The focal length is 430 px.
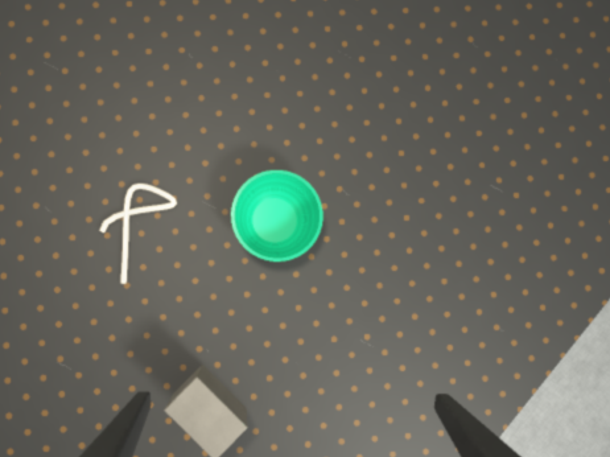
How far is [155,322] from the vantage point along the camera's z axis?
16.50 inches

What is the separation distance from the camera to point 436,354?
46.0cm

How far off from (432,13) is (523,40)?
0.347 ft

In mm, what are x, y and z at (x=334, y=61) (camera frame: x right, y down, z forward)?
(30, -179, 486)

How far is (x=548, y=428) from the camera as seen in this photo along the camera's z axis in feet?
4.524

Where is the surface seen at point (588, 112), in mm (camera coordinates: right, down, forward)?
(309, -125, 523)

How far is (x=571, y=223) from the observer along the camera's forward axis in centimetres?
50.3

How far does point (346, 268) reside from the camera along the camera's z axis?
458mm

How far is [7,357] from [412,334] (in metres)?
0.417

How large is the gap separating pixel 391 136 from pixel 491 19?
0.176m

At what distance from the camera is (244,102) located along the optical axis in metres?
0.464

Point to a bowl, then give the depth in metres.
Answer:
(276,215), 0.449 metres

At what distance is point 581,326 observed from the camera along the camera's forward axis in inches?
19.25

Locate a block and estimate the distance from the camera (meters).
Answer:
(207, 412), 0.357 meters

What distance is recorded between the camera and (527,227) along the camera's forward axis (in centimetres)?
49.4
